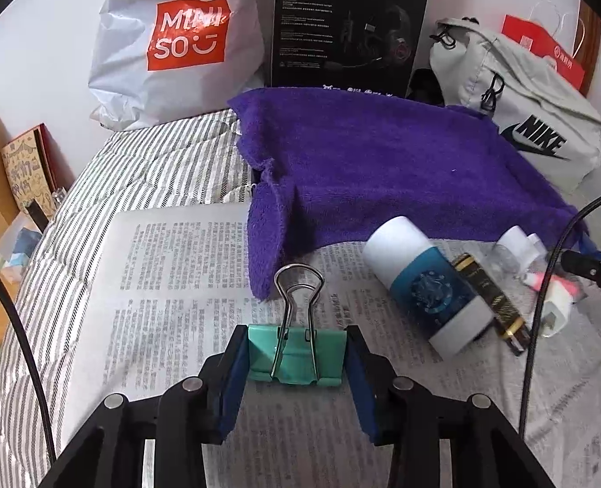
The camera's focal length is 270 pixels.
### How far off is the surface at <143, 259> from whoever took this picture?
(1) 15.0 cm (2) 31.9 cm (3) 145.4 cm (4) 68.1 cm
1

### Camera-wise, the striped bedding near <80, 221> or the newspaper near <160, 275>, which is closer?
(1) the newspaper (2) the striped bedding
1

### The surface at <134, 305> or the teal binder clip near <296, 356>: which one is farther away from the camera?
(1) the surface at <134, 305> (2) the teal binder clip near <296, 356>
1

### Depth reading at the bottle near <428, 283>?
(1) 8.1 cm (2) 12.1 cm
2

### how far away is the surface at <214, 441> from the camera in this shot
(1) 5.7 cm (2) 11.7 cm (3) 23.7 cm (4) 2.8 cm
1

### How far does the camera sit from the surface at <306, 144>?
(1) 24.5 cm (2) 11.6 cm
1

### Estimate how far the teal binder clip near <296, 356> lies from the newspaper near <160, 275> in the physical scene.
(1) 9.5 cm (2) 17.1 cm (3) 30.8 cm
1

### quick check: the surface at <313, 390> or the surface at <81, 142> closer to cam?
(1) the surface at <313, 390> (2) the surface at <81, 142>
1

